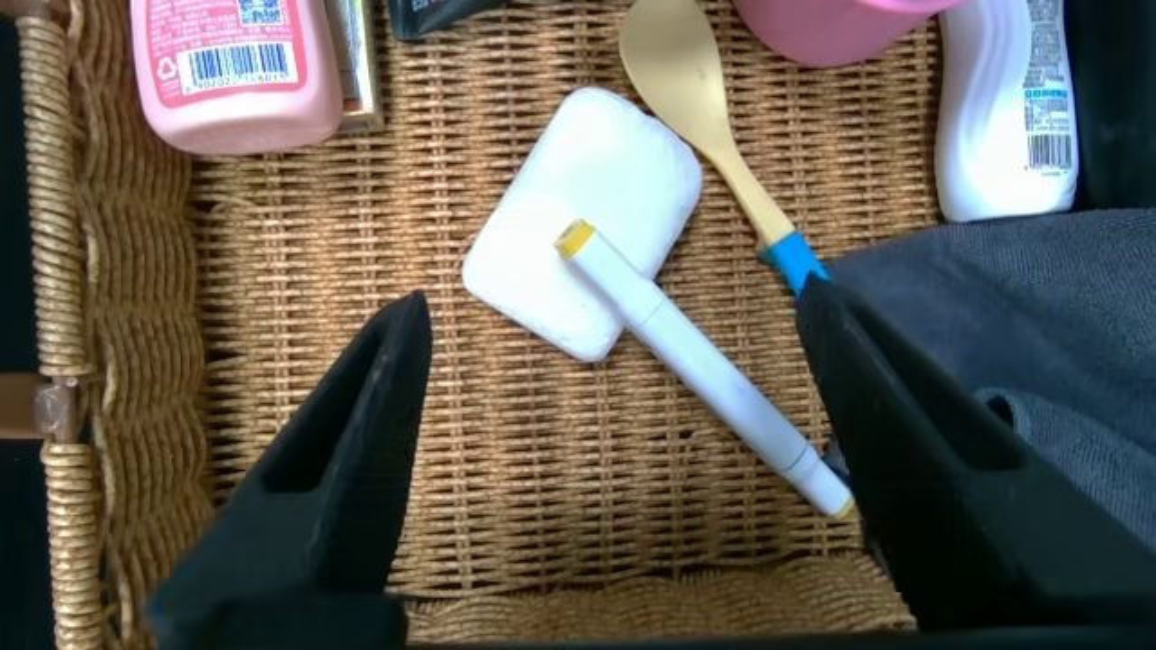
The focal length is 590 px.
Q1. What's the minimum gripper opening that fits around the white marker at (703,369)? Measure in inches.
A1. 0.6 in

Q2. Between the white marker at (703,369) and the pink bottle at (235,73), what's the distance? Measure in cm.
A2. 16.7 cm

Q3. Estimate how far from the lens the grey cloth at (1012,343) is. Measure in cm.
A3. 21.5 cm

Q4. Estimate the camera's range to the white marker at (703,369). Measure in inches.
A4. 7.9 in

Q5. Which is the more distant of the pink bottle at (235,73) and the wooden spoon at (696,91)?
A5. the wooden spoon

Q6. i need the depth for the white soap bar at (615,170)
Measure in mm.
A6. 195 mm

